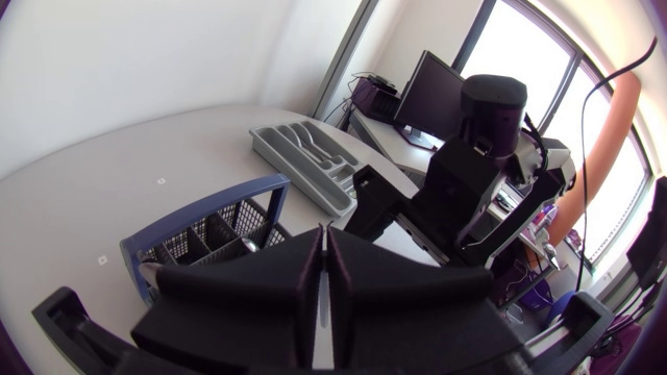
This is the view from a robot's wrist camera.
**Question:** Tell me the distance between the camera and pixel <130, 77>. Measure in centimeters. Format: JSON
**Answer:** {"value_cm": 44.9}

**Question:** Camera distance of pixel <450, 160>? Measure in centimeters. Format: JSON
**Answer:** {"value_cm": 13.5}

**Question:** What's the camera's distance to pixel <427, 143>? Measure in centimeters. Format: JSON
**Answer:** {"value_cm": 154.6}

